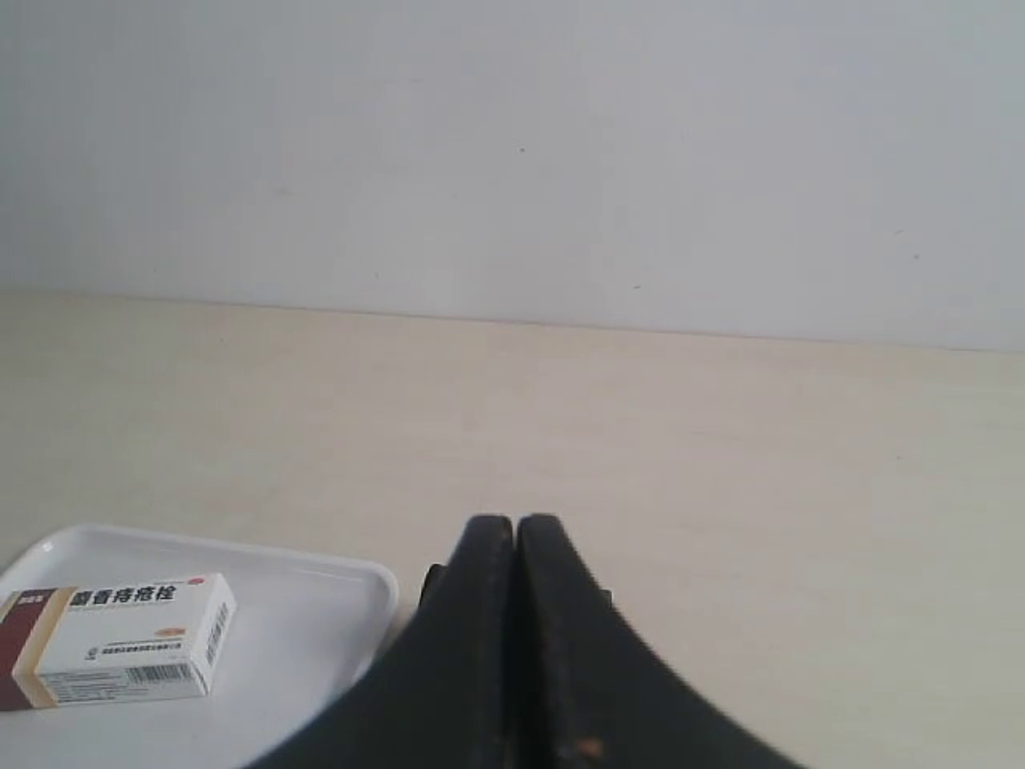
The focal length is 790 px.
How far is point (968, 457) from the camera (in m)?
0.529
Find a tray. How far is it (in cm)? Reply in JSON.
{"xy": [313, 616], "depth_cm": 46.5}
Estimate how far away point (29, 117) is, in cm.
74.9
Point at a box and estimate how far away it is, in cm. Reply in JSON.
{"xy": [120, 640], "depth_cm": 42.3}
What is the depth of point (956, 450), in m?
0.535
